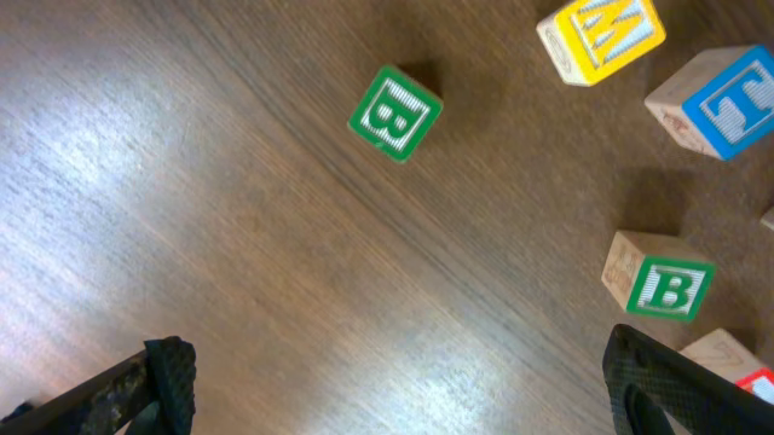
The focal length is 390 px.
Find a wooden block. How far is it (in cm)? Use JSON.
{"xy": [657, 276], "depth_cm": 17.3}
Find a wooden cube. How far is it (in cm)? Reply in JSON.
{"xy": [710, 104], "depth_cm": 14.6}
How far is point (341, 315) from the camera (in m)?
0.240
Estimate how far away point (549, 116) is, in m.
0.185
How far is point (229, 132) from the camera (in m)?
0.209
